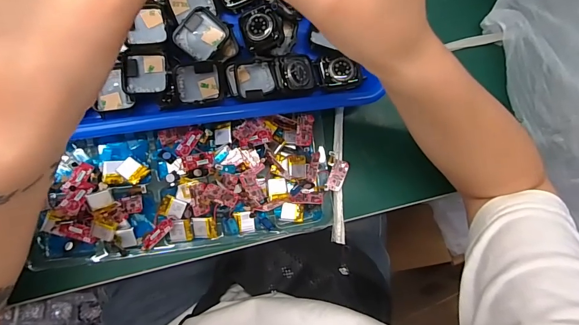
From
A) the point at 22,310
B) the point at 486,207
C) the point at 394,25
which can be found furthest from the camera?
the point at 22,310

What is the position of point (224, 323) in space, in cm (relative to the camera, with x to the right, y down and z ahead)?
(-7.2, 17.7, 39.1)

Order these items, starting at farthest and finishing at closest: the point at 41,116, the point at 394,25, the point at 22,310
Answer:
the point at 22,310 → the point at 394,25 → the point at 41,116

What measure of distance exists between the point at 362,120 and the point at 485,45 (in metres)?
0.157

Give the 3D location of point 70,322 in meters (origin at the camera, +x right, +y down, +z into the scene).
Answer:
(-0.463, 0.339, 0.755)

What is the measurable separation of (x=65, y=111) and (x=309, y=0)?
0.108 m

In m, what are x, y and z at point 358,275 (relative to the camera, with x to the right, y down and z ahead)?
(0.086, 0.141, 0.443)

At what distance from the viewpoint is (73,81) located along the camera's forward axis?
0.132 m

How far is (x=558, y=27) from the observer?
1.107ft

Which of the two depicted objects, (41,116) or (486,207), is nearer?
(41,116)

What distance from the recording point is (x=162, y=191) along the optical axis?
0.310m

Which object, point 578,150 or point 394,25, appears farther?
point 578,150

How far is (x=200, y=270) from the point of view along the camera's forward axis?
1.639 feet

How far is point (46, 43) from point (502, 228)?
0.996 ft

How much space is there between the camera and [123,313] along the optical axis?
18.73 inches

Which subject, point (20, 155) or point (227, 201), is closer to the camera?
point (20, 155)

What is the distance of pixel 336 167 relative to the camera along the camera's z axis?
0.336 metres

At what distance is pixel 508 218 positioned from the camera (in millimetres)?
273

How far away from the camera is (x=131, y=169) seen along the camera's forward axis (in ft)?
0.999

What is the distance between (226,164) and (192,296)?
0.853 ft

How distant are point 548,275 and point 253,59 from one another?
0.884ft

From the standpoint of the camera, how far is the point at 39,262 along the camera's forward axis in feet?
0.947

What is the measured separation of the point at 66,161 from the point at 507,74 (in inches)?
16.85
